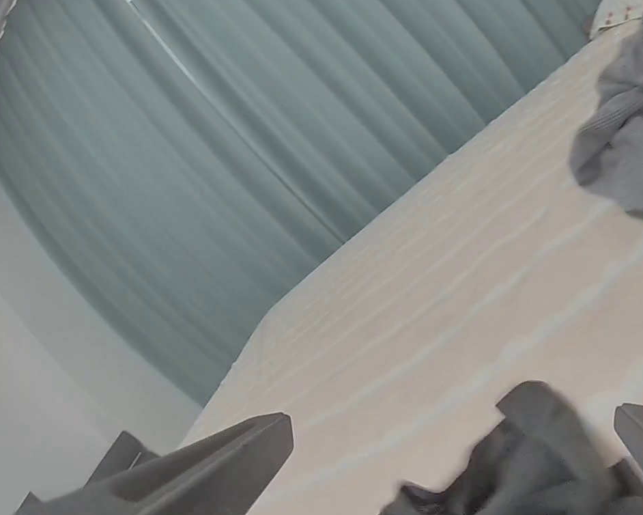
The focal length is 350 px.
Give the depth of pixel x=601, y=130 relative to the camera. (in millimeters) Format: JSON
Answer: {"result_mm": 223}
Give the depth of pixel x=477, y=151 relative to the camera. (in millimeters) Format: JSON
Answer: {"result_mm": 756}
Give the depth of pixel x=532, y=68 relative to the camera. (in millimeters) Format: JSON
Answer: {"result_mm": 1051}
